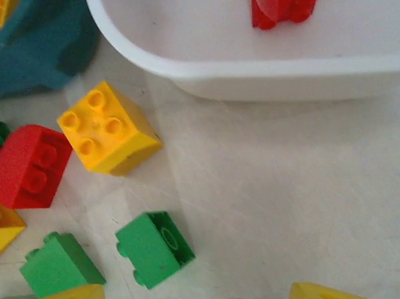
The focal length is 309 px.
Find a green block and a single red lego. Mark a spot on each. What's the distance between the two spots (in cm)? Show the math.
Green block: pixel (154, 247), depth ≈ 14.2 cm
Single red lego: pixel (281, 10), depth ≈ 13.4 cm
Gap in the image plane ≈ 12.0 cm
Depth gap = 14.2 - 13.4 = 0.8 cm
Total distance = sqrt(gap in the image plane^2 + depth gap^2) = sqrt(12.0^2 + 0.8^2) = 12.0 cm
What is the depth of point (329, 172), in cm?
15.6
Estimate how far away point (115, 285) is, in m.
0.179
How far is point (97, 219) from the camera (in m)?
0.184
